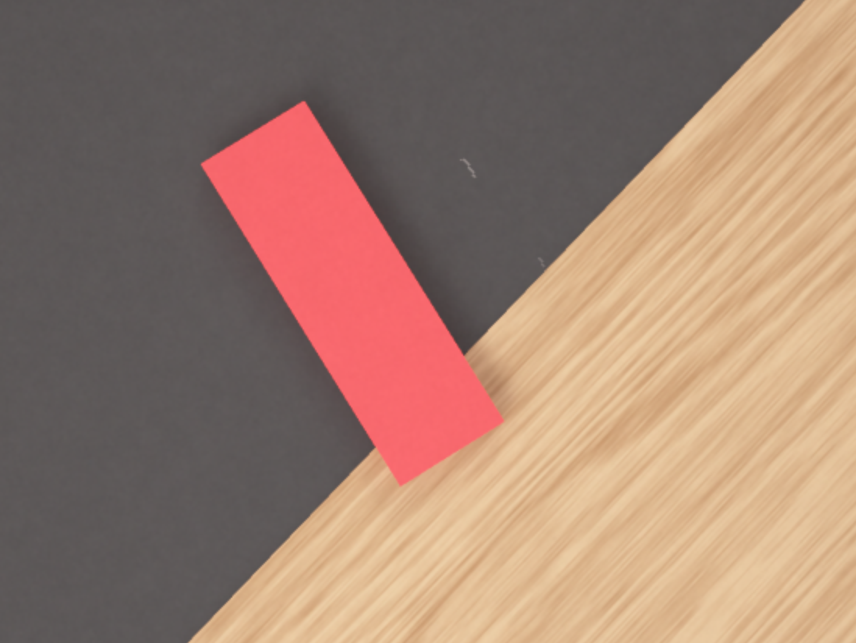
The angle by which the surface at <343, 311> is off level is 0°.
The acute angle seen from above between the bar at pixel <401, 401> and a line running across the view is 58°.
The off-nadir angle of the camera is 5°.
